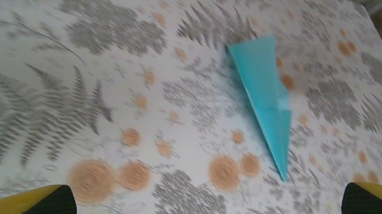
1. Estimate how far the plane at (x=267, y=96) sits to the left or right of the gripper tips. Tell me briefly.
8.5 centimetres to the right, approximately.
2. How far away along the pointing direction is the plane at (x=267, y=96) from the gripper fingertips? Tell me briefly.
26.7 centimetres or so.
